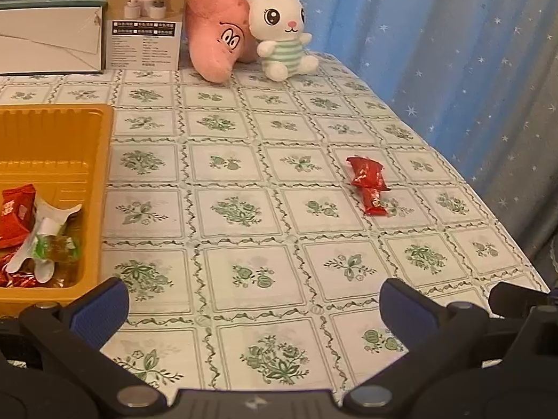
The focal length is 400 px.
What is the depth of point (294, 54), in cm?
69.7
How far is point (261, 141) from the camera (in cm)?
54.2
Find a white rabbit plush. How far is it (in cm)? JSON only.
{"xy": [275, 15], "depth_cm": 64.8}
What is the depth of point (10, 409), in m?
0.049
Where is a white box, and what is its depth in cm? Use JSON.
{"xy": [23, 29], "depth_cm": 54.9}
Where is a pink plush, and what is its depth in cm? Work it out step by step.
Pixel: (216, 8)
Endpoints: (186, 28), (248, 21)
Size in pixels = sqrt((248 - 186)^2 + (28 - 21)^2) = 62 px
Actual size: about 11.1 cm
Distance = focal length * actual size / size in pixels = 400 * 11.1 / 62 = 71.6 cm
